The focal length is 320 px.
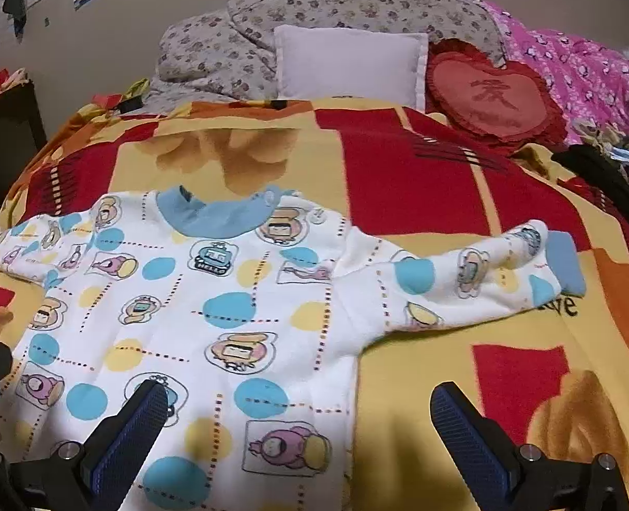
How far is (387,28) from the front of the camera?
2.352 ft

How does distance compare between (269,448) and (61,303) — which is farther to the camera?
(61,303)

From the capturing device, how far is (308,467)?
12.4cm

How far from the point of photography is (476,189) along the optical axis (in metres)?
0.266

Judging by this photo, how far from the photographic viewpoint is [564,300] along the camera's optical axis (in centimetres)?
21.4

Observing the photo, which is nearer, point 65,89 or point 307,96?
point 307,96

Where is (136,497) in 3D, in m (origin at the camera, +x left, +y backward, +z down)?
(0.089, -0.106, 0.119)

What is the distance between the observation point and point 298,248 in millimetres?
247

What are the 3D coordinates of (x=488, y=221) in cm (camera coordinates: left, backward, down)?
(-15.5, -25.2, -3.4)

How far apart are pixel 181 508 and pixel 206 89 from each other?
3.145 ft

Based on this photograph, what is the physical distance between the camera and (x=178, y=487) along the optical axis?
0.115 meters

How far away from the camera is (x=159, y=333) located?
0.186 meters

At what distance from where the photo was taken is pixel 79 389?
0.148 m

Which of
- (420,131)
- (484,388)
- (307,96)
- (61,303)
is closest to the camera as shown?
(484,388)

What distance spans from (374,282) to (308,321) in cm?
4.8

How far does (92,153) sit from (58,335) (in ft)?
0.850

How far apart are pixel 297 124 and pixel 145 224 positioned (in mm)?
274

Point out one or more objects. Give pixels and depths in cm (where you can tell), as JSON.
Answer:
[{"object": "pillow", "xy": [349, 64], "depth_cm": 68.1}, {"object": "blanket", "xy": [419, 182], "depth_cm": 27.1}, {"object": "quilt", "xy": [615, 90]}, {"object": "small shirt", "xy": [223, 327], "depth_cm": 19.4}, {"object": "heart cushion", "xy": [491, 95], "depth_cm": 65.3}]
